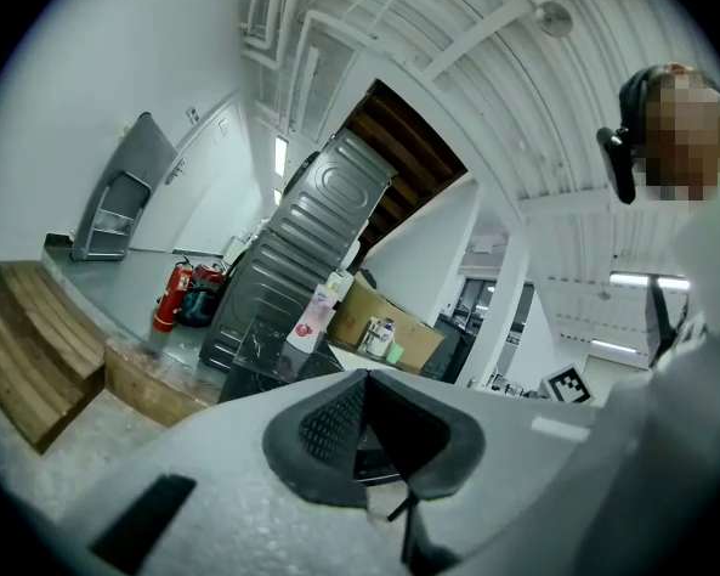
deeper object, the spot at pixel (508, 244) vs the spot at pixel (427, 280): The spot at pixel (508, 244).
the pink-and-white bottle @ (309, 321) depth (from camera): 0.49 m.
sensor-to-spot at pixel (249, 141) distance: 2.17 m.
